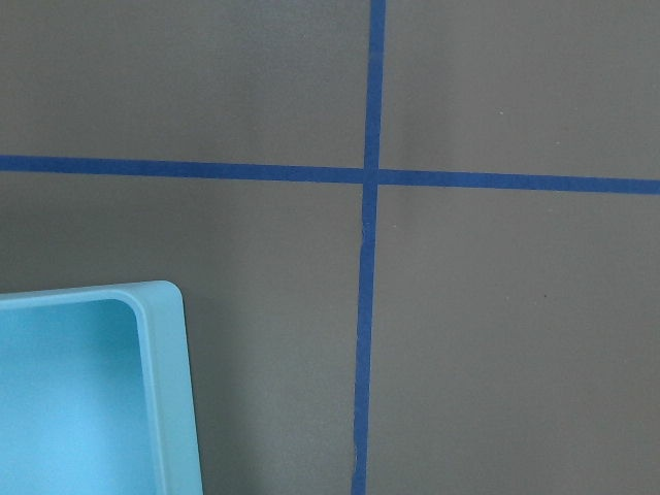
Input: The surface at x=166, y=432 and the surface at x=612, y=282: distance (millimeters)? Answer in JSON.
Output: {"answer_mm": 306}
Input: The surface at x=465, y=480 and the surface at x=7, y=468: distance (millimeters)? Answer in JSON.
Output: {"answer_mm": 311}
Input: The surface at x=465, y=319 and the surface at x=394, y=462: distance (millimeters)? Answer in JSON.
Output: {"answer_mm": 113}
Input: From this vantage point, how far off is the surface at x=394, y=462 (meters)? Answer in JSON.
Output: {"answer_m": 0.335}
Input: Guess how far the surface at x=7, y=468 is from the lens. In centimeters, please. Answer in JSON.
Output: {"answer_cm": 31.1}
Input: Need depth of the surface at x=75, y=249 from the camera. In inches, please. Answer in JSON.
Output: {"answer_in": 12.3}
